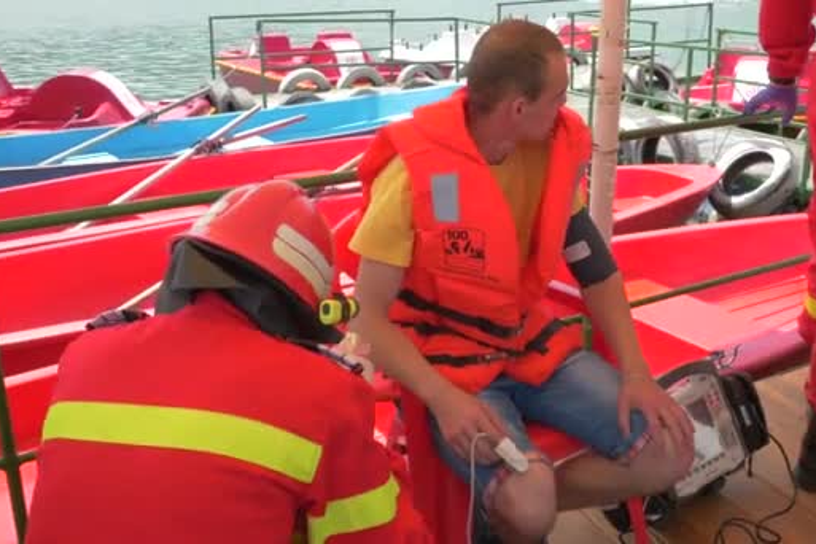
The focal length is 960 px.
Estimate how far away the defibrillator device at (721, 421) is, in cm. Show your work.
Endpoints: (699, 359), (699, 493)
Actual span ≈ 32.3 cm
Span in pixels = 493 − 359 = 134 px
Depth = focal length × actual span / span in pixels = 960 × 32.3 / 134 = 231.4 cm
